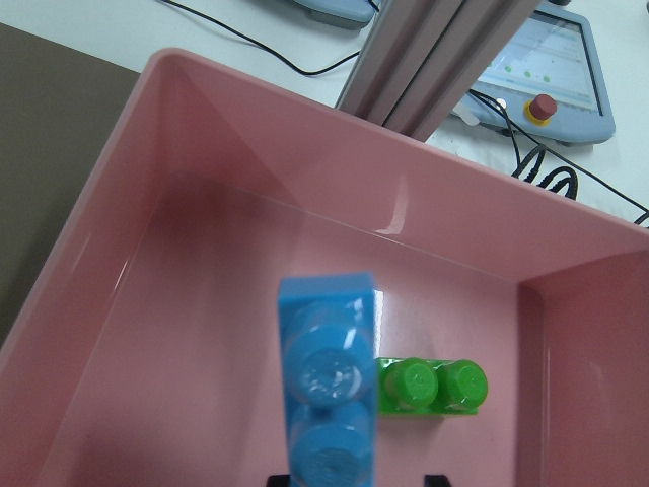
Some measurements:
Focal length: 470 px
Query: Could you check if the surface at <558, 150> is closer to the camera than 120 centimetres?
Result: Yes.
